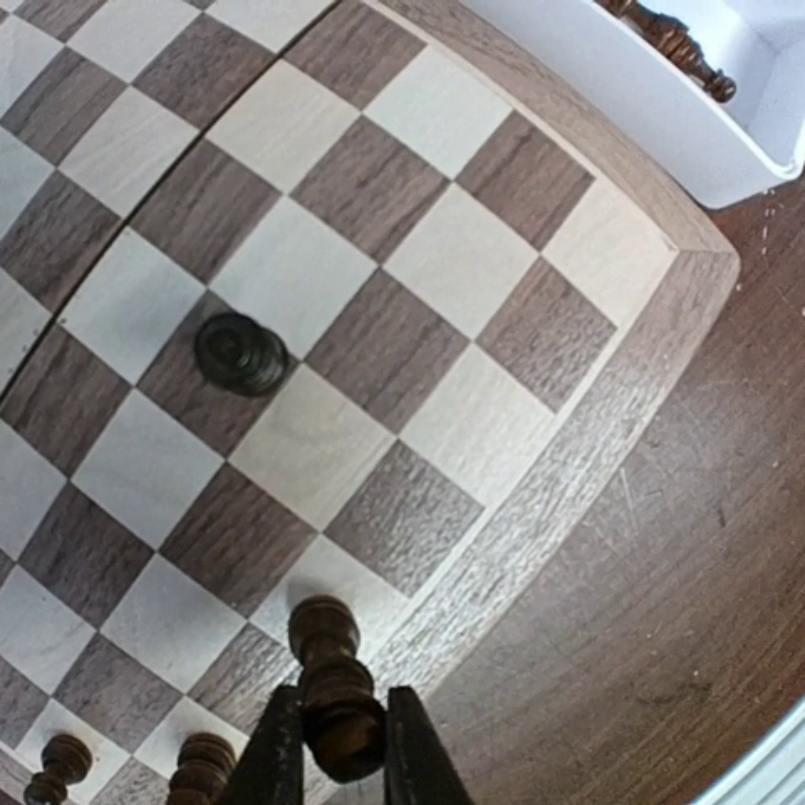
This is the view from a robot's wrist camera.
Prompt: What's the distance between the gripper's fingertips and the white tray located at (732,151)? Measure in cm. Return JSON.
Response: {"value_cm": 18.2}

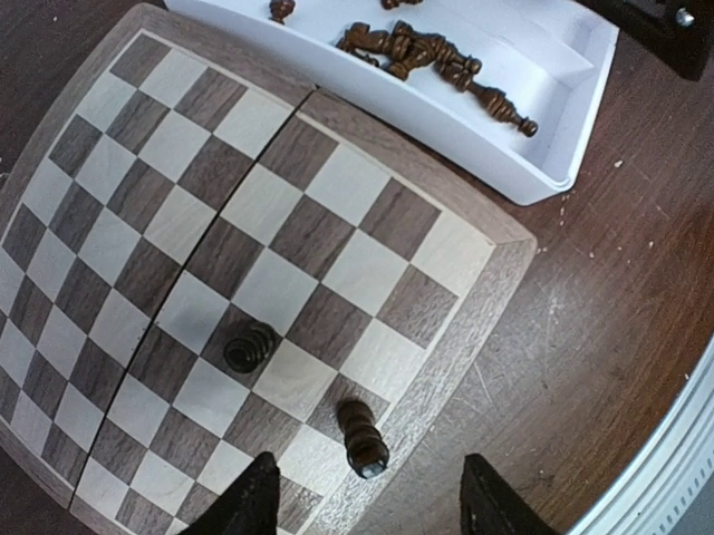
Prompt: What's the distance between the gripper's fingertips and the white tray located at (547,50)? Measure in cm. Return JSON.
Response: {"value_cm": 25.8}

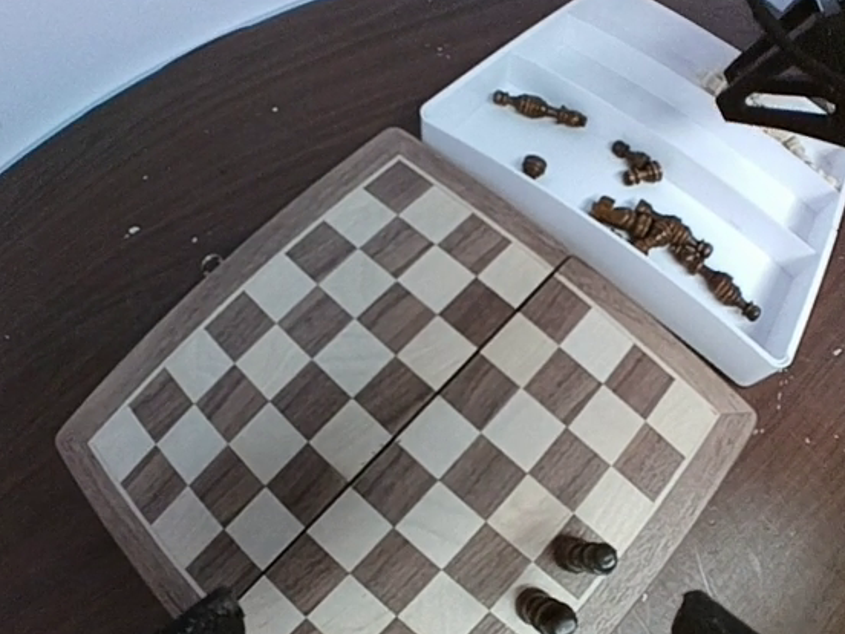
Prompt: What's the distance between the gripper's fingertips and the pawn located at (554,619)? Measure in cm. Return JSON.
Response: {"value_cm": 9.8}

